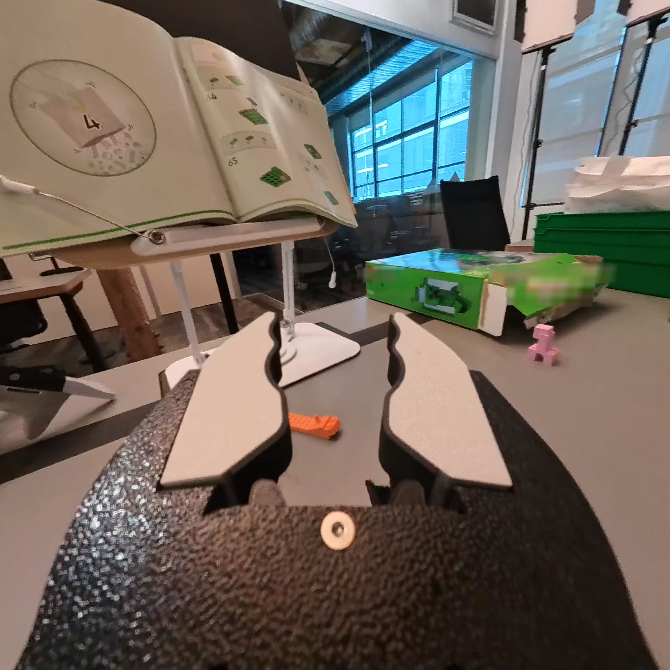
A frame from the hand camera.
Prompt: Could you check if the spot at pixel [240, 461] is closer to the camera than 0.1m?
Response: yes

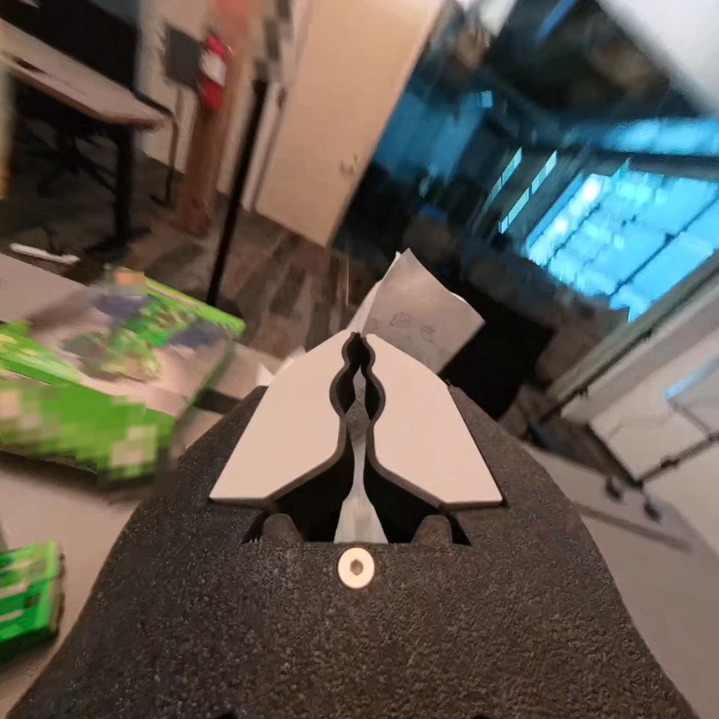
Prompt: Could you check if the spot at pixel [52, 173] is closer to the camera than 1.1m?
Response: no

